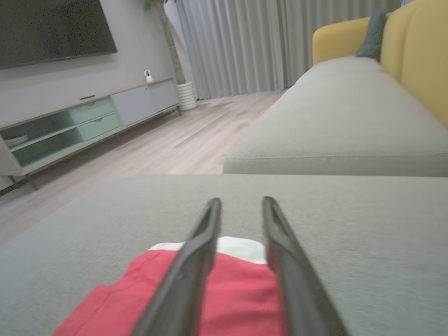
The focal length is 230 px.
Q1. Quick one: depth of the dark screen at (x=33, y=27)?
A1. 201 centimetres

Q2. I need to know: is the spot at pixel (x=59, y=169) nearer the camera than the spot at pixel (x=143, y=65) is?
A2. yes

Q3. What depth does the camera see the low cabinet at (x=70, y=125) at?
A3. 209 centimetres

